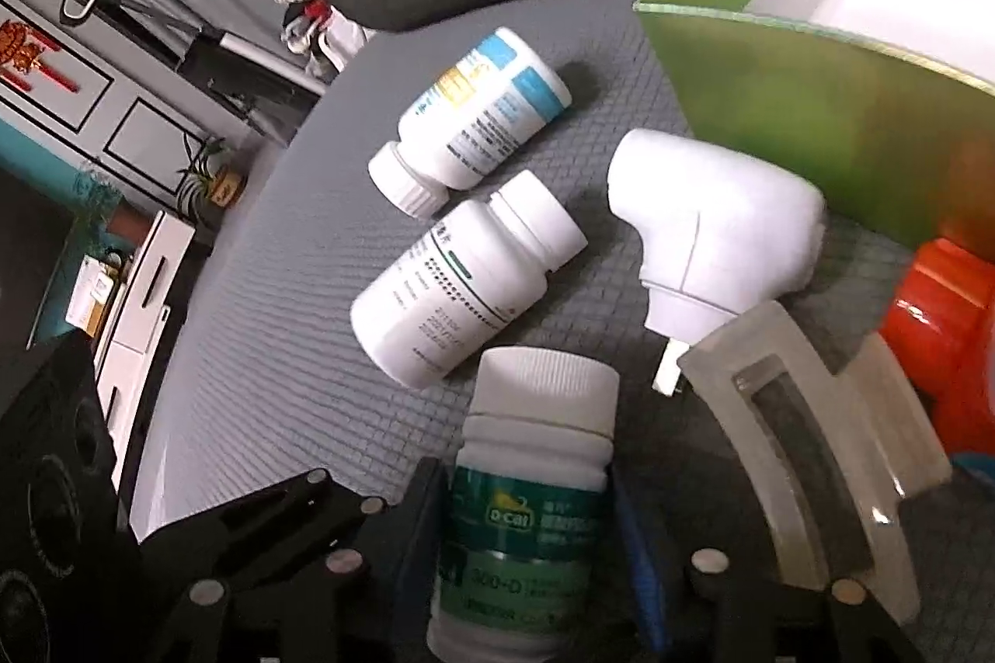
> Not the length, the width: how wide is the plain white bottle seen at <478, 269>?
1.7in
> Of the two, the plain white bottle seen at <478, 269> and the green box, which is closest to the camera?
the green box
> what length is the plain white bottle seen at <478, 269>
3.3in
